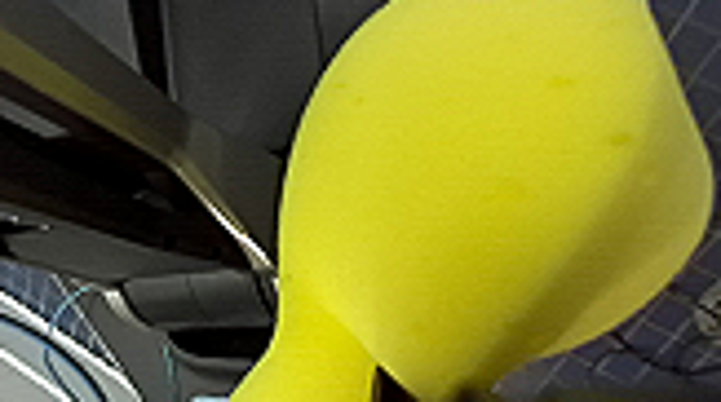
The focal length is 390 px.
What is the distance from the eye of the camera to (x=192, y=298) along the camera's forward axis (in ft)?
0.91

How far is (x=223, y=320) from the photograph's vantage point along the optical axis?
0.939 feet

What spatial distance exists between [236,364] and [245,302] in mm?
124

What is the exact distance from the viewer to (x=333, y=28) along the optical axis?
0.32m

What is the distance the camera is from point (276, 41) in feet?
1.19

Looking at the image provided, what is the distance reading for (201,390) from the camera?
403 millimetres

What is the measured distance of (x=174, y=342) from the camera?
1.216ft

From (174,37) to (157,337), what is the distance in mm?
316

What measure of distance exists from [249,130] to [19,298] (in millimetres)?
968

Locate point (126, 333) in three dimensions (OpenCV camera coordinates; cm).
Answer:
(-25.7, 14.6, 41.2)

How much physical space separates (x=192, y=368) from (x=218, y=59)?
12.62 inches

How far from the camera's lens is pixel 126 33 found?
365 millimetres

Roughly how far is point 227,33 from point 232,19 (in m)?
0.01

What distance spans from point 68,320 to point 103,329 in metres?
0.65

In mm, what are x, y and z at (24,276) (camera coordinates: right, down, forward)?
(-813, 182, 898)

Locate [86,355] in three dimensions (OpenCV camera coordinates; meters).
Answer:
(-0.646, 0.365, 0.878)

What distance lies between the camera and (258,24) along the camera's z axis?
0.37m

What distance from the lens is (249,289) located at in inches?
10.21
